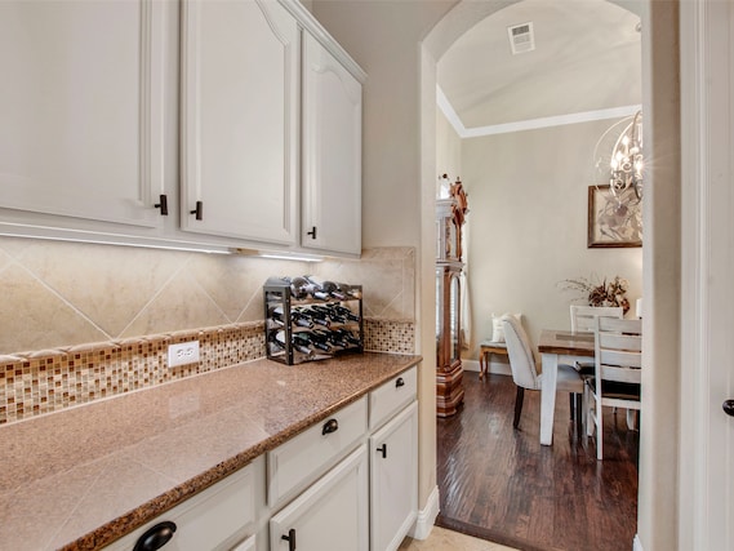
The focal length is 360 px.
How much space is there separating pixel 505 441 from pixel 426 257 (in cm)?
182

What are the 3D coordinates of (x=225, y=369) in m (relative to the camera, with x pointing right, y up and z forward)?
(-0.59, -0.39, 1.52)

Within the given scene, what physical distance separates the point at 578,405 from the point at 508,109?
3.36 metres

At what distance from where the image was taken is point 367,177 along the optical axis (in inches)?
76.9

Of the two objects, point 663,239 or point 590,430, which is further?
point 590,430

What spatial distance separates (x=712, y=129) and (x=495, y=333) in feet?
12.0

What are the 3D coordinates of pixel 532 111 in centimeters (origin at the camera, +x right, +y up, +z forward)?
(202, 199, 427)

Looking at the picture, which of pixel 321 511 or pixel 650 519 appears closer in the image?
pixel 321 511

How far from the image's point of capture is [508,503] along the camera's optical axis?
6.62 feet

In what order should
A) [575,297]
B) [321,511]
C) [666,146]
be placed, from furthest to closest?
[575,297] → [666,146] → [321,511]

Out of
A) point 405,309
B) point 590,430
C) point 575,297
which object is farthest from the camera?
point 575,297

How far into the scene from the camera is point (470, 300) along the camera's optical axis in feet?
15.8

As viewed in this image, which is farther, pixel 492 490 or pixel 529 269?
pixel 529 269

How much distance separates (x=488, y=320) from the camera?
475cm

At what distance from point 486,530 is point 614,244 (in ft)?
12.2

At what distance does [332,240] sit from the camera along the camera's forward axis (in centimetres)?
170

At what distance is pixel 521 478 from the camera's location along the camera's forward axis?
7.45 feet

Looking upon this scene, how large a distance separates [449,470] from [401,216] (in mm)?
1759

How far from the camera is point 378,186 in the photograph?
192cm

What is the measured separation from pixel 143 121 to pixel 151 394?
0.84m

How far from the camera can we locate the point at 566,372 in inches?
110

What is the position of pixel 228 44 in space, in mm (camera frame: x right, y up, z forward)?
(-452, 761, 1201)

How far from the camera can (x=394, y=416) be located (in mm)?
1537
